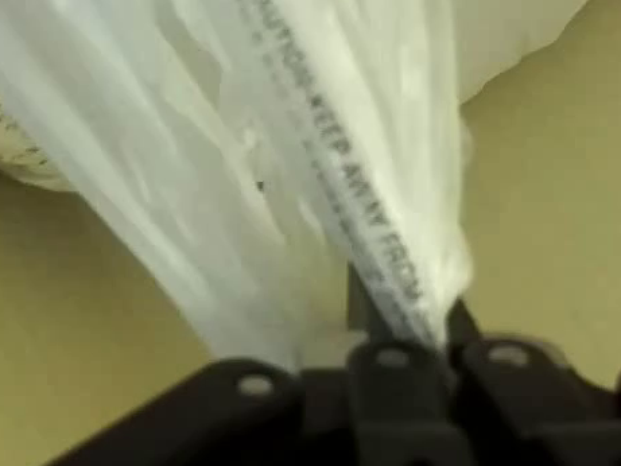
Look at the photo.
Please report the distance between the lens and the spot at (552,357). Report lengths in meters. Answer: Somewhere near 0.131 m.
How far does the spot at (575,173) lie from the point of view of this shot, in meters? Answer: Close to 1.620 m.
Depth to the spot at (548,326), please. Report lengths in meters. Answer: Close to 1.593 m.
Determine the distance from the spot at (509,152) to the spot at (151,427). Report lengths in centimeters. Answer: About 162.2 cm.
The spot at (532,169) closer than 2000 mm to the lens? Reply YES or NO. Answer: YES.
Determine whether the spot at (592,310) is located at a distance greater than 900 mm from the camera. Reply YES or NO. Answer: YES.
